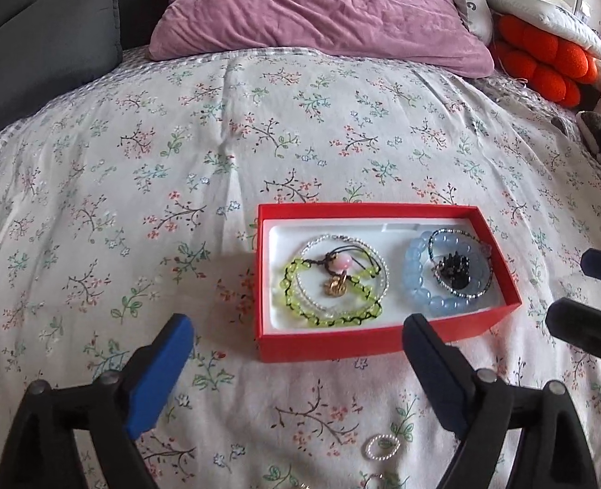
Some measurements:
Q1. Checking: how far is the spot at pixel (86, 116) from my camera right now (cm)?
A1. It's about 32.2 centimeters away.

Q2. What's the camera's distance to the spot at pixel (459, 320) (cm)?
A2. Depth: 15.2 centimeters.

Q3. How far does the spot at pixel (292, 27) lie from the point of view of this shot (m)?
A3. 0.446 meters, roughly.

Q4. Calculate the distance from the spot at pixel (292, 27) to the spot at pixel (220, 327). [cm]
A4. ~55.1 centimeters

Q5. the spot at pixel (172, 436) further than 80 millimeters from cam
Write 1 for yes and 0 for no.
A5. 1

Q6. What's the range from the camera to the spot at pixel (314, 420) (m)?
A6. It's 0.156 meters away.

